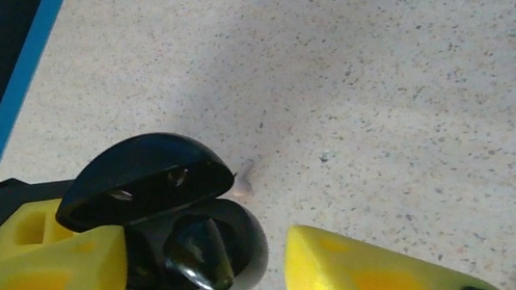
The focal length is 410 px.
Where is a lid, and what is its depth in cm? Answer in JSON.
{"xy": [150, 176], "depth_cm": 9.6}
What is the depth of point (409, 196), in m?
0.280
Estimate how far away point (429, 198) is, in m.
0.273
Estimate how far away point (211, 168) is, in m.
0.097
